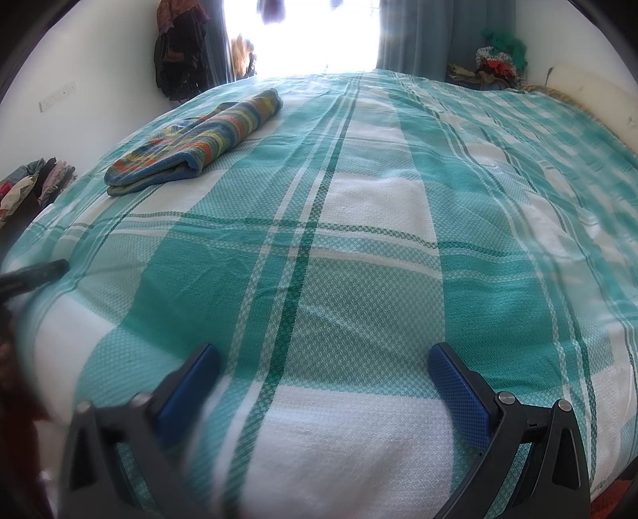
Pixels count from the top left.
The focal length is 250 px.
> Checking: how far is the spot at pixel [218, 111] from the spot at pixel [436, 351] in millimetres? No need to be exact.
438
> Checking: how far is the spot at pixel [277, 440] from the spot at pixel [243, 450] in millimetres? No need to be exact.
14
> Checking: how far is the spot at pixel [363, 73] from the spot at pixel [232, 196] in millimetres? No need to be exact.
1191
